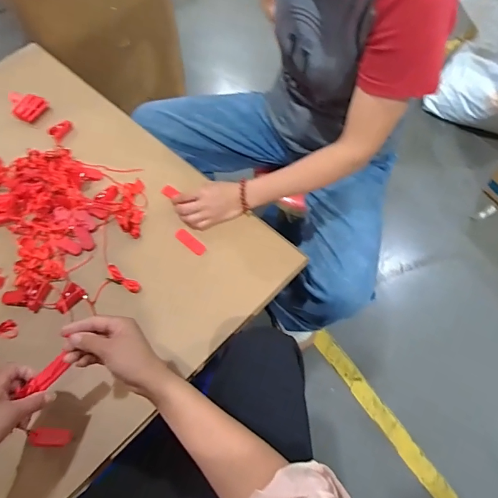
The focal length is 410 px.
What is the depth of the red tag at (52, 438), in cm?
55.3
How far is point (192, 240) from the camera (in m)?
0.70
